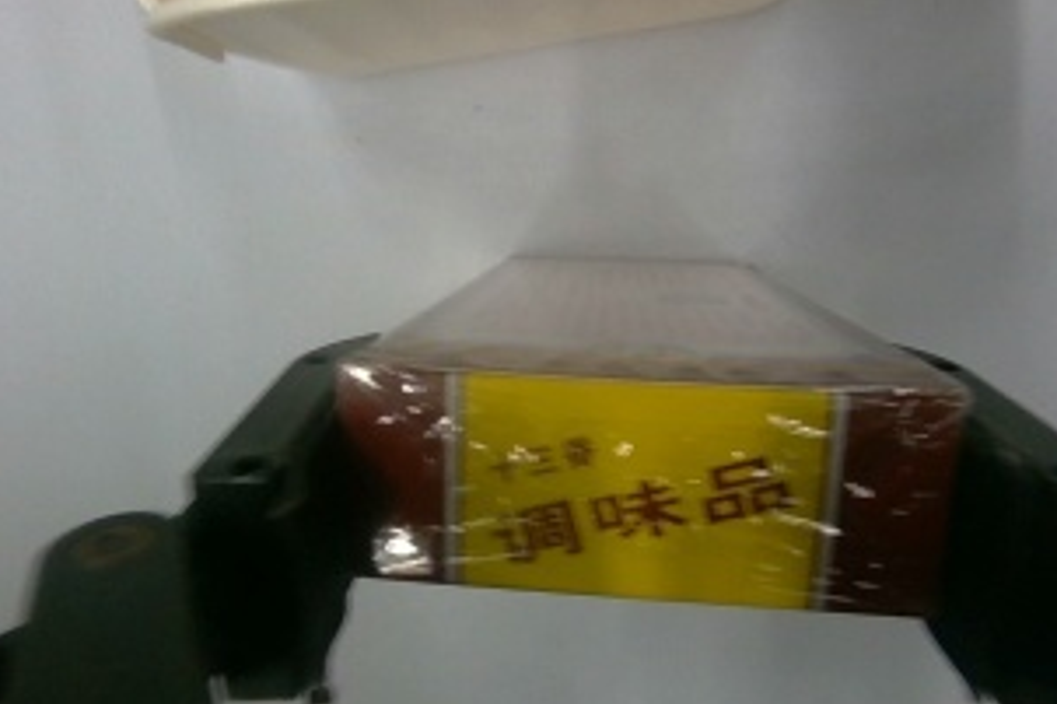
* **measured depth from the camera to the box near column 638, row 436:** 7cm
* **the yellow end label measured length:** 3cm
